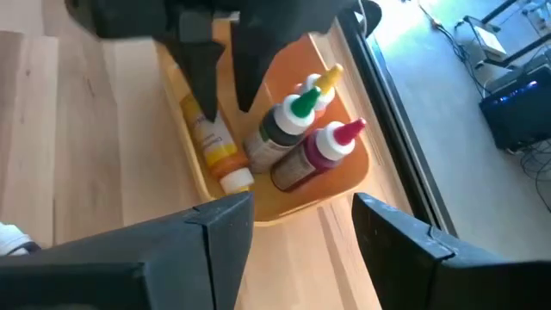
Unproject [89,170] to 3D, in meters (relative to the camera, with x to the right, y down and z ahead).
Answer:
(-0.151, 0.011, 0.219)

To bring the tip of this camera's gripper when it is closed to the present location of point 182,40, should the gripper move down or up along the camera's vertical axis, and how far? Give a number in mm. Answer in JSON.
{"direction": "up", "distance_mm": 84}

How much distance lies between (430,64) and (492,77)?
0.792m

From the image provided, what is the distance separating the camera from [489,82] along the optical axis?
2.564 meters

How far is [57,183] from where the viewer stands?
0.206 metres

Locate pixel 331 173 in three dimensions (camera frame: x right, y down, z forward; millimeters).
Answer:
(46, 16, 254)

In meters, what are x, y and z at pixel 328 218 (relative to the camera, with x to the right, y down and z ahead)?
(0.051, 0.067, 0.298)

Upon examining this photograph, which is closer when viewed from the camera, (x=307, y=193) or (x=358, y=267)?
(x=307, y=193)

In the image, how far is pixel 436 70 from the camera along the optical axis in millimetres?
2315

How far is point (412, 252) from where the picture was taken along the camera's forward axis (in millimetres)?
66

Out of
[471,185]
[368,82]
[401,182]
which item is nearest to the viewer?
[401,182]

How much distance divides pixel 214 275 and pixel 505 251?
7.720 ft

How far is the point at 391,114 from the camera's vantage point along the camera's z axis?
0.389 meters

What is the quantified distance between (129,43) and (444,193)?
1.934 m

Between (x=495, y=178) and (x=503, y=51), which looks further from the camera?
(x=503, y=51)

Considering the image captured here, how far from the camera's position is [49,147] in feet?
0.697

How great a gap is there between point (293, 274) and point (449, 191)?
1875mm

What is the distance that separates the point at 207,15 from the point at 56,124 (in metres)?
0.160

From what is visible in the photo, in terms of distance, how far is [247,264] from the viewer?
0.798 ft

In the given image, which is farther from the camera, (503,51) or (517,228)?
(503,51)

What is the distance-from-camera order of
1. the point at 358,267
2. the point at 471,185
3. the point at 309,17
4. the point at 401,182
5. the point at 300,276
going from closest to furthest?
1. the point at 309,17
2. the point at 300,276
3. the point at 358,267
4. the point at 401,182
5. the point at 471,185

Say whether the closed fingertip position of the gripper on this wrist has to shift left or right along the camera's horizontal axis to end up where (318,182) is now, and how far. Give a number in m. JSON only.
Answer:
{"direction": "right", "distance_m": 0.024}

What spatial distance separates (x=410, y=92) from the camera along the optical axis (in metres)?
2.026

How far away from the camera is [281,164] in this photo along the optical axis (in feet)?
0.829

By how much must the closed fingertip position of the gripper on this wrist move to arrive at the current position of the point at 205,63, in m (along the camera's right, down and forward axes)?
(-0.061, -0.080, 0.077)

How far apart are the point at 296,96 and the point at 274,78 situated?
103 mm

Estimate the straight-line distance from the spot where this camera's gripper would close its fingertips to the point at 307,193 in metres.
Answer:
0.156
